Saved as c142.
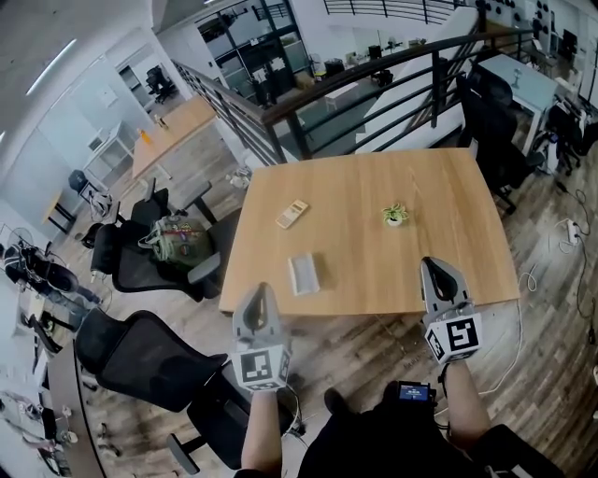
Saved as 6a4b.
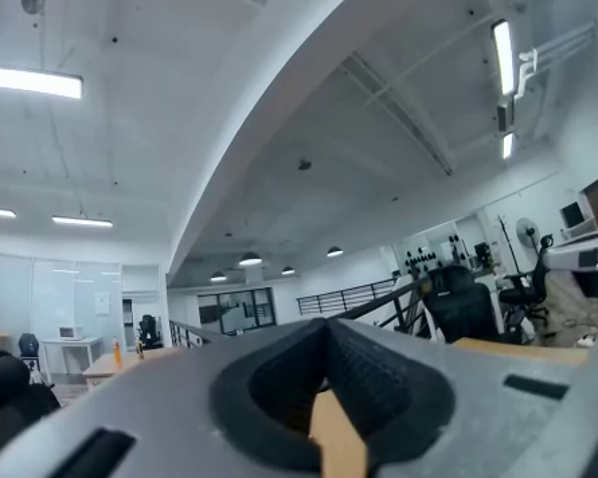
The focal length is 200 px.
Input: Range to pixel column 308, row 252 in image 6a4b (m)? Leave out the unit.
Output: 7.24
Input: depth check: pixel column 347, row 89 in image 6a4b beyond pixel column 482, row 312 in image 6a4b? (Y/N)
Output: Y
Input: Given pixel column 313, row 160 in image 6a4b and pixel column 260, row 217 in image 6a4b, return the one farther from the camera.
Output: pixel column 260, row 217 in image 6a4b
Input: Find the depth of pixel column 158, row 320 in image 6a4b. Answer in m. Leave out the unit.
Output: 5.13
